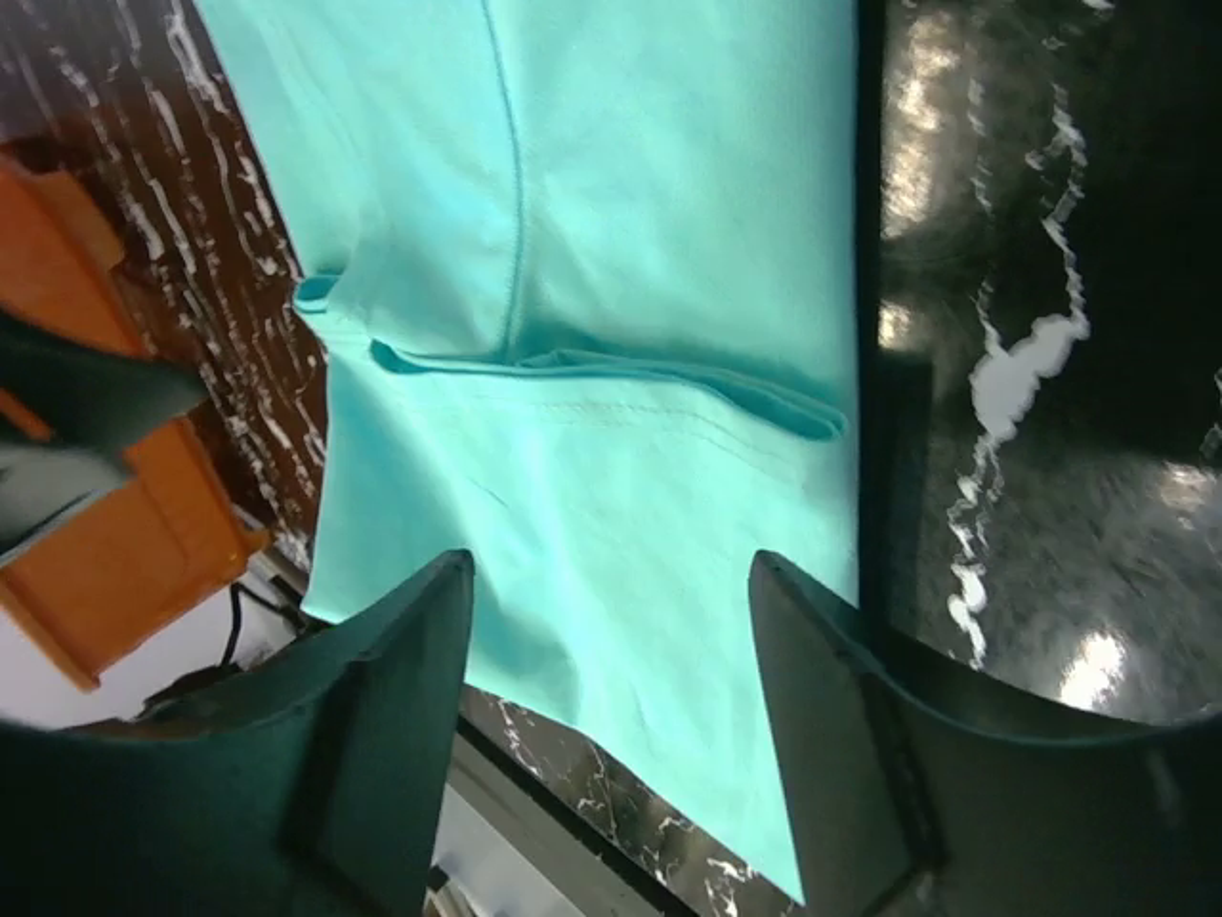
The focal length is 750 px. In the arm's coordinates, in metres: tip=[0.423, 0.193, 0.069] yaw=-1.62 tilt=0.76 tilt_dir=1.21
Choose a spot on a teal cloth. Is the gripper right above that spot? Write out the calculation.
Teal cloth: pixel (569, 214)
Spot straight below the gripper: (735, 464)
Error right in the image: about -0.055 m
Error up in the image: about 0.045 m
Image right, in the arm's axes = (cos(yaw), sin(yaw)) = (cos(-1.62), sin(-1.62)) = (-0.049, -0.999)
Image up, in the arm's axes = (-sin(yaw), cos(yaw)) = (0.999, -0.049)
Move = error right * image right + error up * image up = -0.055 * (-0.049, -0.999) + 0.045 * (0.999, -0.049) = (0.048, 0.053) m
Goal = tip + move = (0.423, 0.193) + (0.048, 0.053) = (0.471, 0.246) m
Length of the move = sqrt(0.048^2 + 0.053^2) = 0.072 m
Lined up (within 0.02 m)? 0.072 >= 0.02, so no
